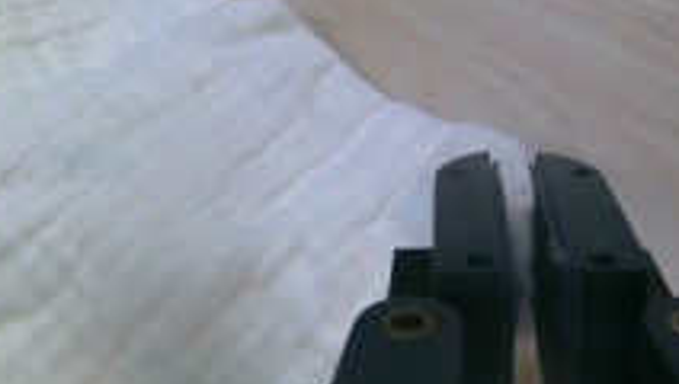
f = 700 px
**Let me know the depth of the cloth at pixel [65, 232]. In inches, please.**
Roughly 6.9 inches

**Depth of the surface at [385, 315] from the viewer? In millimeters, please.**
Roughly 72 millimeters

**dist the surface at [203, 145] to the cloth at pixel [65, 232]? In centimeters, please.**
Roughly 3.7 centimeters

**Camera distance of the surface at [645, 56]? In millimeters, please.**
Roughly 153 millimeters

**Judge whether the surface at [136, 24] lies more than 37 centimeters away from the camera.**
No

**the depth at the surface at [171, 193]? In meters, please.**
Roughly 0.172 meters

